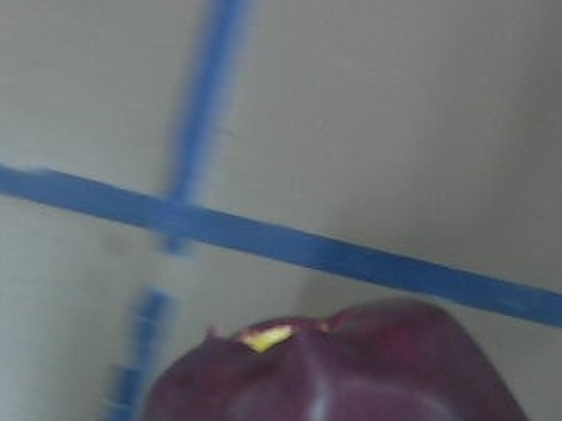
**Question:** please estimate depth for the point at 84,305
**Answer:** Around 0.240 m.

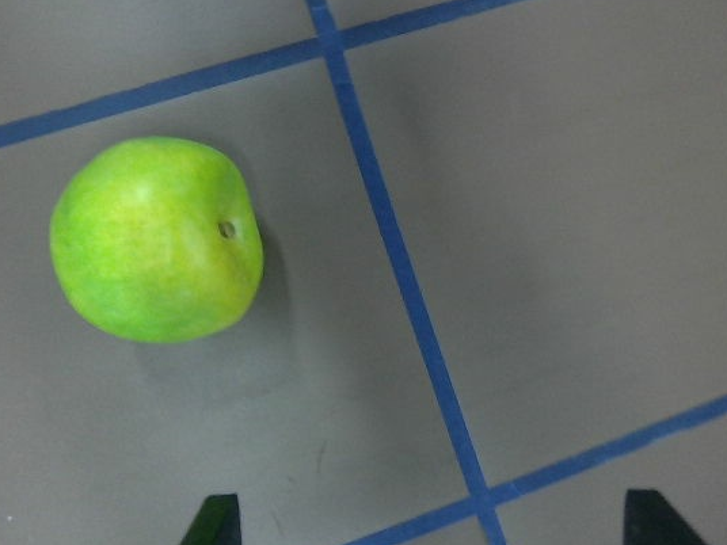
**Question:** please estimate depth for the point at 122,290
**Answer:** Around 0.225 m.

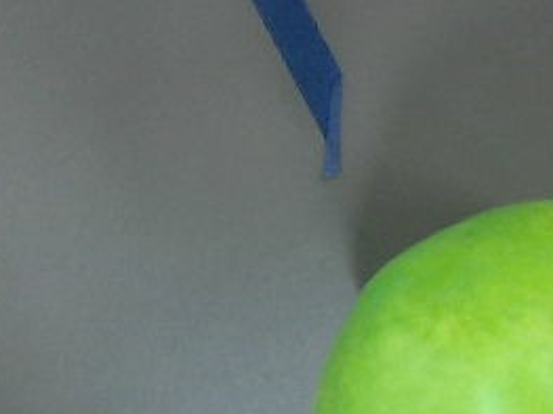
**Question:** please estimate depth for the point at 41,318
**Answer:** Around 0.231 m.

